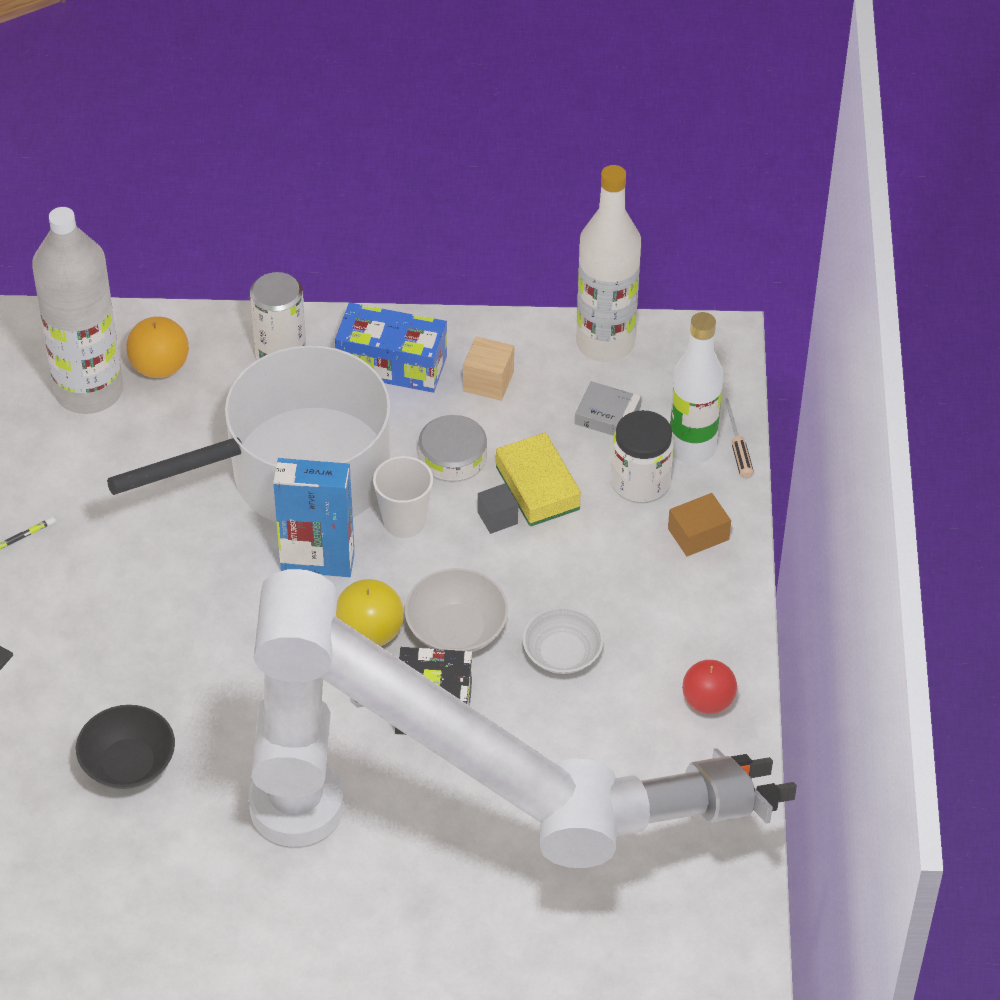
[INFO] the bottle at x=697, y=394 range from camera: 3.58 m
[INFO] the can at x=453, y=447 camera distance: 3.65 m
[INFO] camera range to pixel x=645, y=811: 3.17 m
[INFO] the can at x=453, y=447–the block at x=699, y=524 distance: 0.32 m
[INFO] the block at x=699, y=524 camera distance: 3.57 m
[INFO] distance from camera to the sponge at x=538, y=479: 3.62 m
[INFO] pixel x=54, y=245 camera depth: 3.53 m
